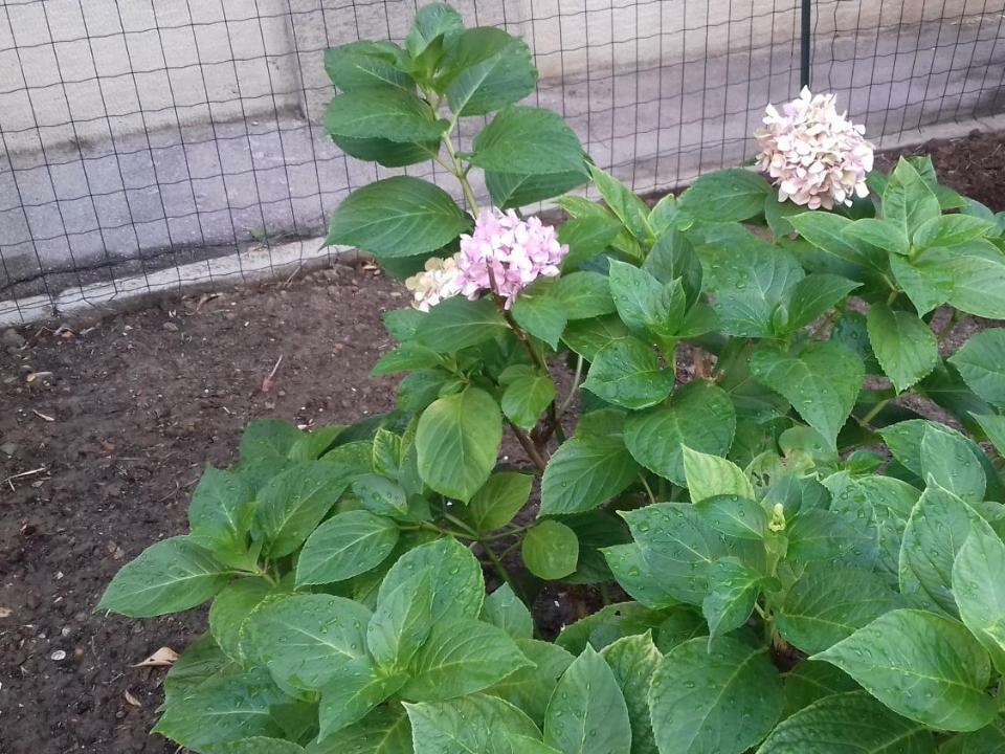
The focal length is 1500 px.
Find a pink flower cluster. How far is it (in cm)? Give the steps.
Pixel: (814, 152)
Opposite edges: (769, 105), (857, 196)
Apparent size = √((857 - 769)² + (196 - 105)²) = 127 px
Physical size ≈ 13.5 cm
Distance = focal length · physical size / apparent size = 1500 · 13.5 / 127 = 159.4 cm
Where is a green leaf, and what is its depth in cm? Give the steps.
Pixel: (921, 668)
Opposite edges: (845, 639), (995, 701)
Apparent size = √((995 - 845)² + (701 - 639)²) = 162 px
Physical size ≈ 11.2 cm
Distance = focal length · physical size / apparent size = 1500 · 11.2 / 162 = 103.7 cm
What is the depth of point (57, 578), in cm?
230.0
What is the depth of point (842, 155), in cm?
157.7
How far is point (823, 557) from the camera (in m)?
1.15
